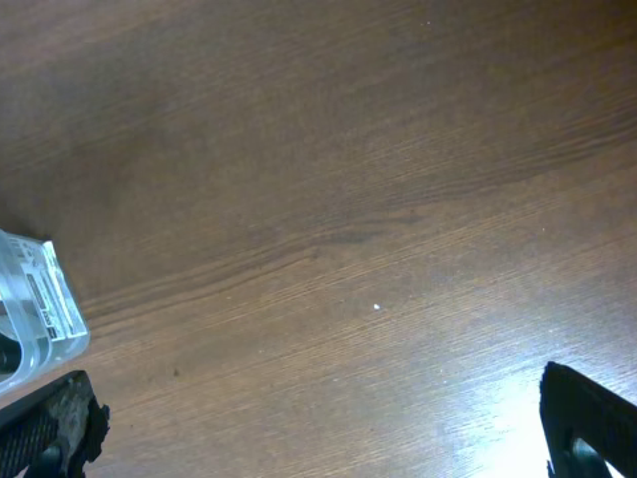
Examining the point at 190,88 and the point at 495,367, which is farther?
the point at 190,88

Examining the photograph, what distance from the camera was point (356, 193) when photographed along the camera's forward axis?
1.309 feet

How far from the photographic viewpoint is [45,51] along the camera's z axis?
417 mm

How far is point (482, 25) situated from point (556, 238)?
0.213 metres

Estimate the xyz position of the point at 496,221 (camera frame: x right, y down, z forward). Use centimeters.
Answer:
(16.1, -1.6, 39.5)

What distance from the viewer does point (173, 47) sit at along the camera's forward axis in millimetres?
416

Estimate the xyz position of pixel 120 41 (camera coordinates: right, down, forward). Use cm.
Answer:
(-19.8, -19.6, 41.8)

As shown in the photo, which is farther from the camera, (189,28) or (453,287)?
(189,28)

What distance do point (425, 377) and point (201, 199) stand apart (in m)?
0.258

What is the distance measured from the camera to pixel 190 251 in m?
0.394

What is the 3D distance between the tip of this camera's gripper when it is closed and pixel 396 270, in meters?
0.305

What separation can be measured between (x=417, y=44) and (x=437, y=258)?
0.205m

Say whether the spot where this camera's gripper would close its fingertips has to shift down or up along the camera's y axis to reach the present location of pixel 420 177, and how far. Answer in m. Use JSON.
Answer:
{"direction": "up", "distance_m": 0.091}

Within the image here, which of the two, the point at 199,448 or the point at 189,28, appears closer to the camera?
the point at 199,448

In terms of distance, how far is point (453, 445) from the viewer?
0.376 metres

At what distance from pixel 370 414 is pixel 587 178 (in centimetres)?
28.9

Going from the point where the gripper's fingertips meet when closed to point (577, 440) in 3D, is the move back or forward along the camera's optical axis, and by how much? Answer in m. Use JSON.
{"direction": "back", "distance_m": 0.018}

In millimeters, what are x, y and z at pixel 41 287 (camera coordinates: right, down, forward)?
(-229, 40, 345)

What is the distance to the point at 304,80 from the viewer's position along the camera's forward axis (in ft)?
1.350

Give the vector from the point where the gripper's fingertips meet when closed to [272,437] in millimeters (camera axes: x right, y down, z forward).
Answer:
(-36, 140, 282)

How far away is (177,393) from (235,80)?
0.297 m

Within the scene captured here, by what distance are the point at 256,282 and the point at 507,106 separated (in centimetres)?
28.4

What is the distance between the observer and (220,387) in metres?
0.381

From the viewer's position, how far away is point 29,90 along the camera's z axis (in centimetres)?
41.3

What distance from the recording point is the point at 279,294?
38.9 cm
